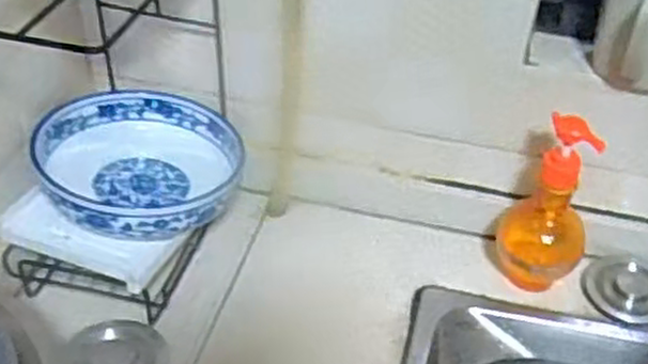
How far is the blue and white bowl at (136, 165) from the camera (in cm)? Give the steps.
Endpoints: (30, 161), (244, 161)
Actual span: about 19.0 cm
Span in the image = 244 - 30 = 214 px
Focal length: about 800 px
Depth = focal length * actual span / span in the image = 800 * 19.0 / 214 = 71.0 cm
